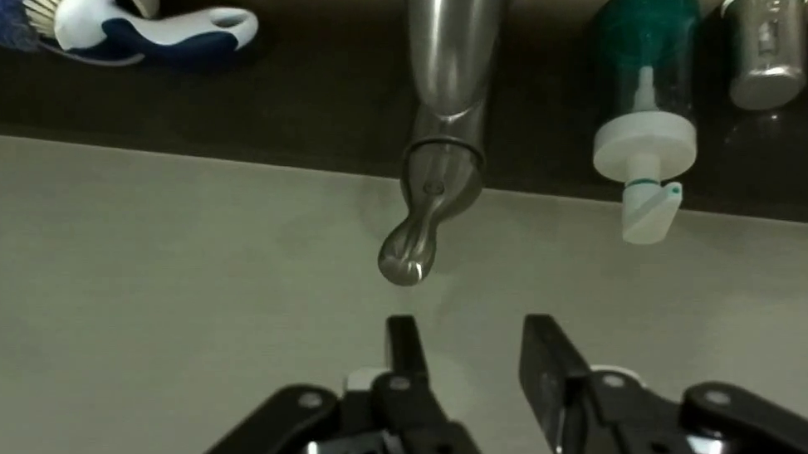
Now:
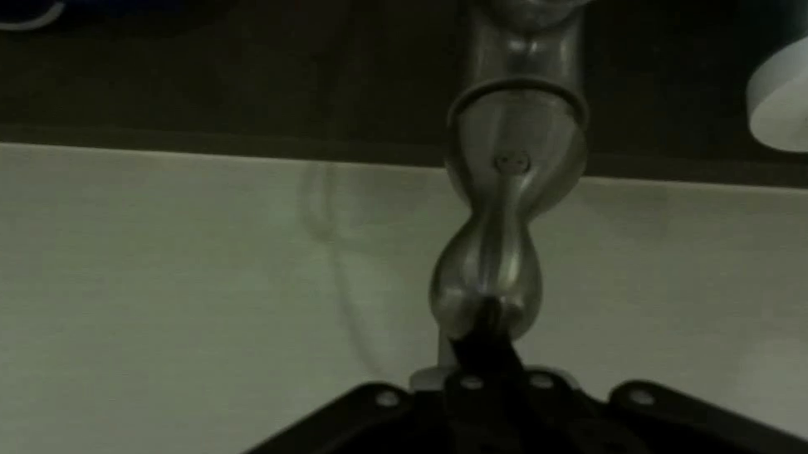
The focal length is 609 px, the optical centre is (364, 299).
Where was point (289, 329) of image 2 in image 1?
[295, 289]
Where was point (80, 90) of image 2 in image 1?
[152, 112]
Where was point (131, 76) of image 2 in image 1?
[189, 104]
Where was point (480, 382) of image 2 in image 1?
on the gripper
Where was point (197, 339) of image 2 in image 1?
[229, 295]
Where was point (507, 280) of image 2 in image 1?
[416, 253]
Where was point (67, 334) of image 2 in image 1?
[133, 287]
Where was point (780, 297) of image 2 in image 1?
[632, 278]
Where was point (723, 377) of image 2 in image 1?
[593, 331]
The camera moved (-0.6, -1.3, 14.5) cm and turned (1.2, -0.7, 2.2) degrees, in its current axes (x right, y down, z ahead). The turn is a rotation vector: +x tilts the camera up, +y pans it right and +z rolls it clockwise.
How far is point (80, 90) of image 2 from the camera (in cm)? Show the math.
Match in image 1: (152, 112)
Lens distortion: small
Without the rotation = (152, 112) rotated by (-1.2, 0.7, -2.2) degrees = (155, 135)
Shift in x = 155 - 80 = 75 px
Pixels from centre = 155 - 364 = -209 px
Depth = (focal length · move right - pixels from centre · move ahead) / shift = (609 · (-0.6) - (-209) · 14.5) / 75 = (-365.4 - (-3030.5)) / 75 = 2665.1 / 75 = 35.5 cm
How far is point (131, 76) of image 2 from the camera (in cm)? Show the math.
Match in image 1: (189, 104)
Lens distortion: small
Without the rotation = (189, 104) rotated by (-1.2, 0.7, -2.2) degrees = (191, 125)
Shift in x = 191 - 131 = 60 px
Pixels from centre = 191 - 364 = -173 px
Depth = (focal length · move right - pixels from centre · move ahead) / shift = (609 · (-0.6) - (-173) · 14.5) / 60 = (-365.4 - (-2508.5)) / 60 = 2143.1 / 60 = 35.7 cm
